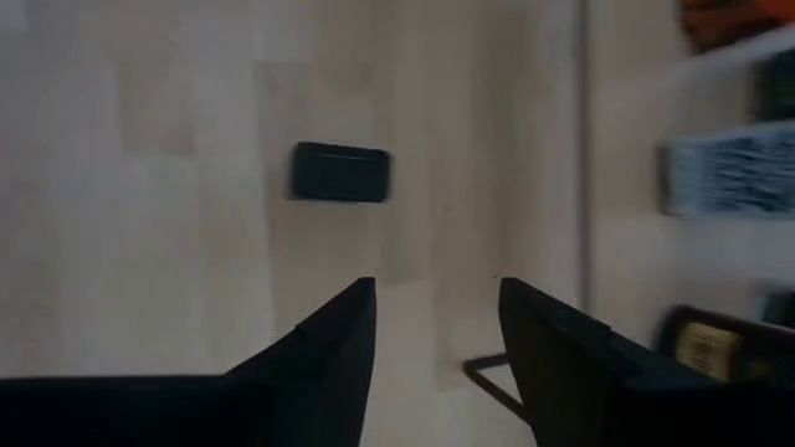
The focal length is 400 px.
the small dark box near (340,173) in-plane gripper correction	left 5 cm, up 0 cm
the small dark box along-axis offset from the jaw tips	13 cm
